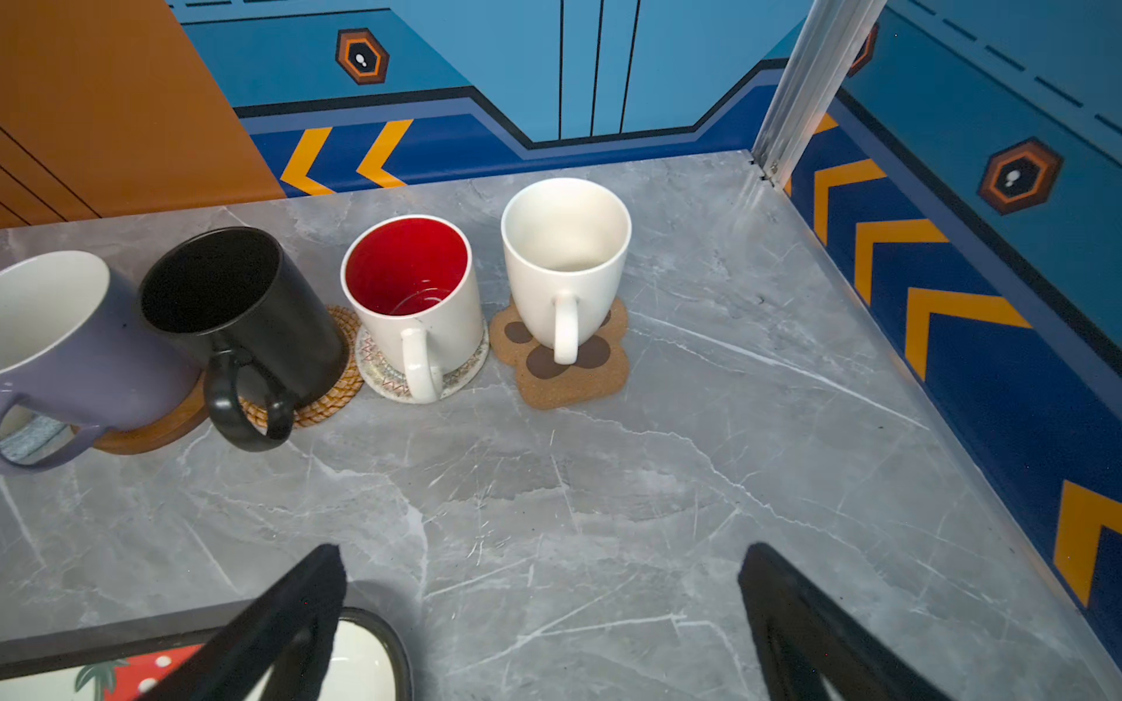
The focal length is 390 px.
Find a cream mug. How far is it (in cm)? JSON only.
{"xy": [567, 220], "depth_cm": 28.4}
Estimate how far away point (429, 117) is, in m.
0.42
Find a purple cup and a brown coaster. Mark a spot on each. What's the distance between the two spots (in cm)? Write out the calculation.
Purple cup: at (87, 368), depth ≈ 23.4 cm
Brown coaster: at (348, 385), depth ≈ 30.7 cm
Gap in the image plane ≈ 12.1 cm
Depth gap = 30.7 - 23.4 = 7.3 cm
Total distance = √(gap in the image plane² + depth gap²) = √(12.1² + 7.3²) = 14.1 cm
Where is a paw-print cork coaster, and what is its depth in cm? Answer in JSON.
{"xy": [555, 385], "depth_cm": 30.3}
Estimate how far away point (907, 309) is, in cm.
36.7
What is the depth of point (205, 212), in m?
0.42
